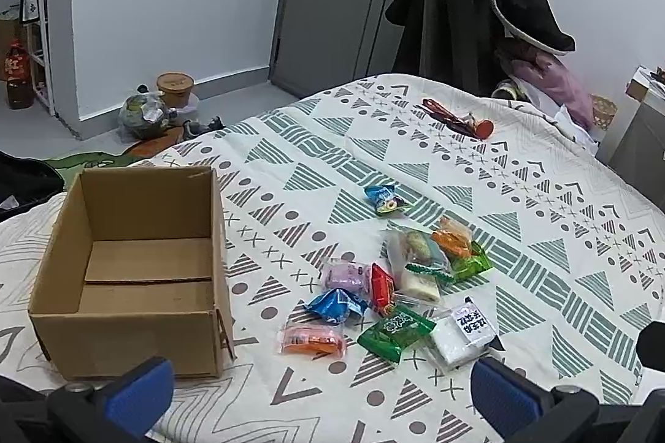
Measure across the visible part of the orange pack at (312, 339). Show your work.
Physical span ~ 6.0 cm
Endpoints: (281, 338), (346, 341)
Span in the image = sqrt((346 - 281)**2 + (341 - 338)**2) = 65 px
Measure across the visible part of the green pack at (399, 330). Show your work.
Physical span ~ 5.5 cm
Endpoints: (374, 354), (417, 314)
Span in the image = sqrt((417 - 374)**2 + (354 - 314)**2) = 59 px
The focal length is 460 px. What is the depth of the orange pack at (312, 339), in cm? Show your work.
Distance from the camera = focal length * physical span / span in the image = 460 * 6.0 / 65 = 42.5 cm
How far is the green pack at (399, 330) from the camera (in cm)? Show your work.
Distance from the camera = focal length * physical span / span in the image = 460 * 5.5 / 59 = 42.9 cm
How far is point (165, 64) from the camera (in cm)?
150.7
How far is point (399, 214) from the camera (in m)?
0.60
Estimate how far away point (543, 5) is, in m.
0.88
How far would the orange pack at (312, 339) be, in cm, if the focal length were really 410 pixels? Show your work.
Distance from the camera = focal length * physical span / span in the image = 410 * 6.0 / 65 = 37.8 cm
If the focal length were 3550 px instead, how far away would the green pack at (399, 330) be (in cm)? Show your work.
Distance from the camera = focal length * physical span / span in the image = 3550 * 5.5 / 59 = 330.9 cm
